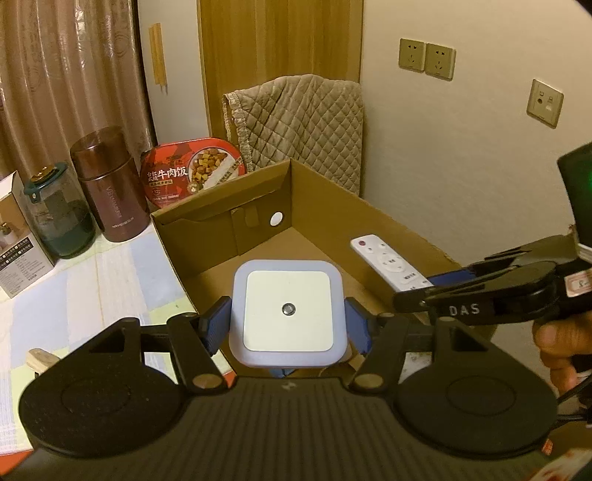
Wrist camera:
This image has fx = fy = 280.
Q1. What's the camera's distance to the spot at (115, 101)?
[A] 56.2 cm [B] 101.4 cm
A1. B

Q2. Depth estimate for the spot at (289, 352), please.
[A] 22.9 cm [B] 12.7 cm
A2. B

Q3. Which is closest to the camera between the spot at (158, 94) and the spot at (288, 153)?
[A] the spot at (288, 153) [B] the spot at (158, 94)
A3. A

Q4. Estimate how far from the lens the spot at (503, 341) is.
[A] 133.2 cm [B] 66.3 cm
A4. B

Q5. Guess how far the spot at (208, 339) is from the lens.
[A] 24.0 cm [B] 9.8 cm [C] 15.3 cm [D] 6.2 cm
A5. B

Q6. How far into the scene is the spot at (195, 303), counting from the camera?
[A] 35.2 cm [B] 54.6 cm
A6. A

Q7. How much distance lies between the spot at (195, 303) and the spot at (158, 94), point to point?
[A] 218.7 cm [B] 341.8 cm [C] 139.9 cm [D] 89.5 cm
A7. D

